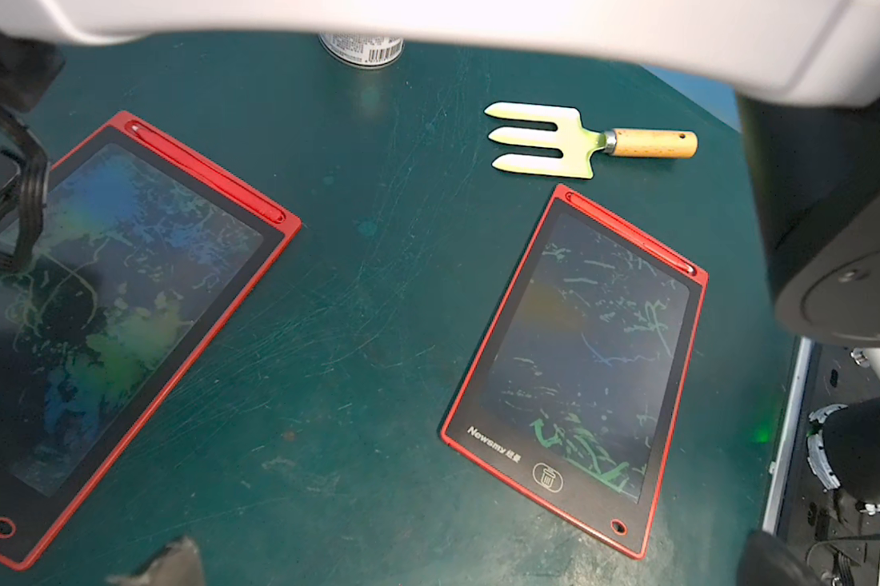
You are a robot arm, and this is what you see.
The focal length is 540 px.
Estimate how far the fork @ x=568, y=140 sits to the left or right of the gripper tips. Use centimetres. Roughly is fine. Return JSON. Count right as positive.
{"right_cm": 9}

Along the gripper's axis, how far is the fork @ x=568, y=140 ahead of the jaws? Use centimetres. Roughly is fine. Return JSON.
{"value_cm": 39}

